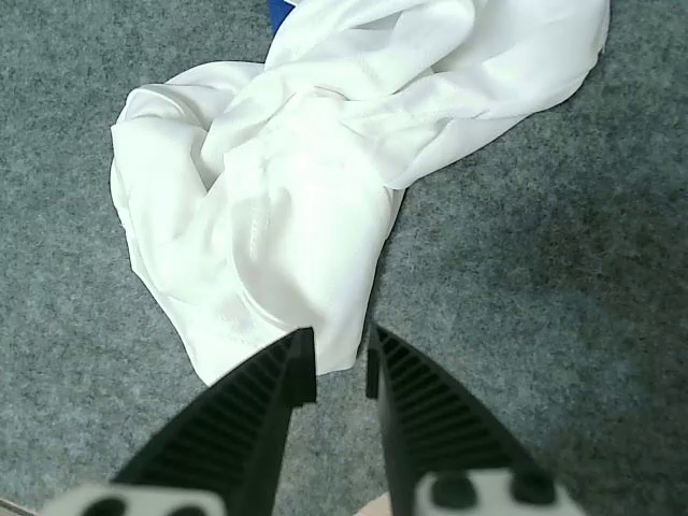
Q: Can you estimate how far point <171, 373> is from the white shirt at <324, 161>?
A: 14.2 cm
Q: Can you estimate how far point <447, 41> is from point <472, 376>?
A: 14.9 cm
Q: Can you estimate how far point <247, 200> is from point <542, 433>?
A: 17.3 cm
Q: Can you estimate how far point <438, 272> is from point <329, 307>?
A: 5.8 cm
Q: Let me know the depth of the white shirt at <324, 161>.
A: 20.9 cm
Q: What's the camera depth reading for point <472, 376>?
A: 23.2 cm
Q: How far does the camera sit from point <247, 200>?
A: 21.5 cm
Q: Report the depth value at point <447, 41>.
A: 19.0 cm
